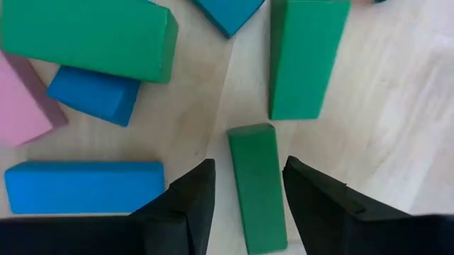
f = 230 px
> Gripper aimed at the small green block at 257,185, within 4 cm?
Yes
